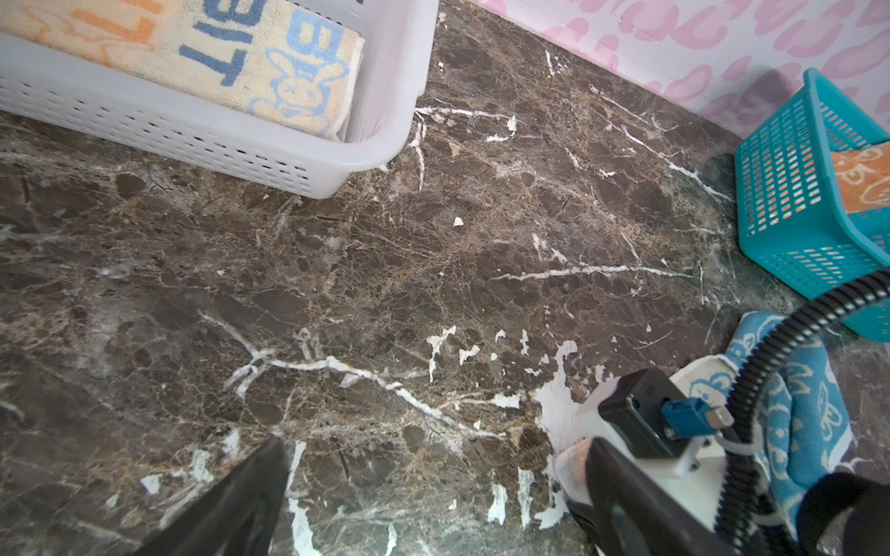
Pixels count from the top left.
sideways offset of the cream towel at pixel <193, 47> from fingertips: left: 17 centimetres
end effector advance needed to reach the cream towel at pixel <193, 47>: 21 centimetres
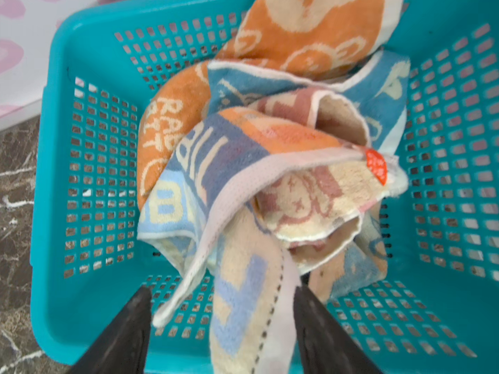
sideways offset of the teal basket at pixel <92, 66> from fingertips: left: 12 centimetres
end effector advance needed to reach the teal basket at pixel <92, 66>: 18 centimetres
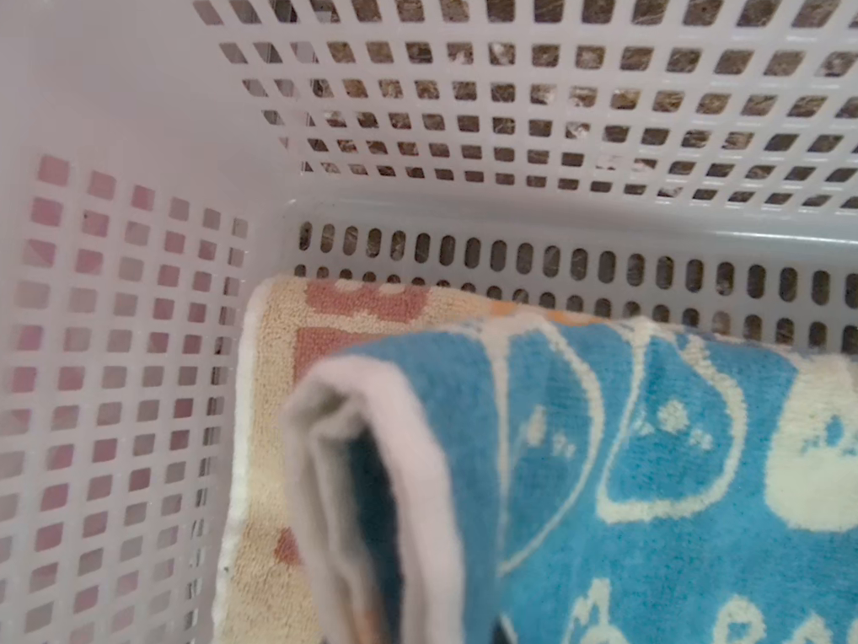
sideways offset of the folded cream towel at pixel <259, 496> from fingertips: left: 5 centimetres
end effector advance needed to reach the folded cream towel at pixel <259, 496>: 8 centimetres
